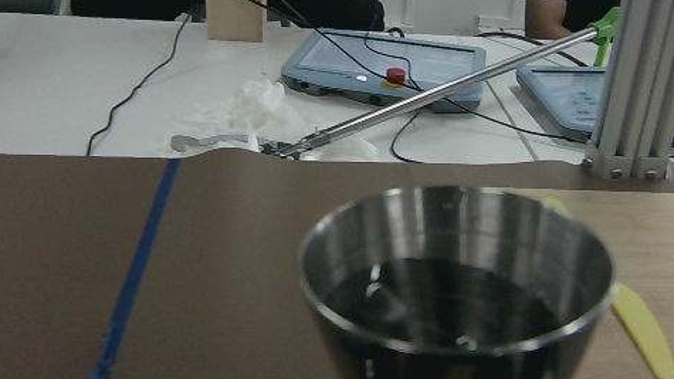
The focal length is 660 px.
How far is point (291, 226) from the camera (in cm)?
48.7
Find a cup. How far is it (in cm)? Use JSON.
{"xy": [457, 298], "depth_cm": 19.2}
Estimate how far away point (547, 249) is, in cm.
18.5
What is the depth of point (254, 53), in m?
1.092
